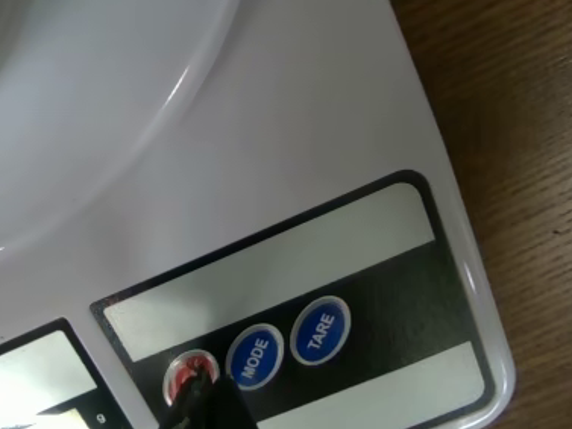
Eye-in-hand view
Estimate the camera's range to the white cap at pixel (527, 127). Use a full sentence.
I don't see the white cap anywhere in the frame.
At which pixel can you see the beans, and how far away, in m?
I can't spot any beans.
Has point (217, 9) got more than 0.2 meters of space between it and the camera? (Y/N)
N.
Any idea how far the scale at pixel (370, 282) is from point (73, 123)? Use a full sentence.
The real-world distance between the scale at pixel (370, 282) and point (73, 123) is approximately 0.063 meters.
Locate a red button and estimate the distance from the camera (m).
(178, 375), 0.098 meters
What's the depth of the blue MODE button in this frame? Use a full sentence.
The depth of the blue MODE button is 0.100 meters.
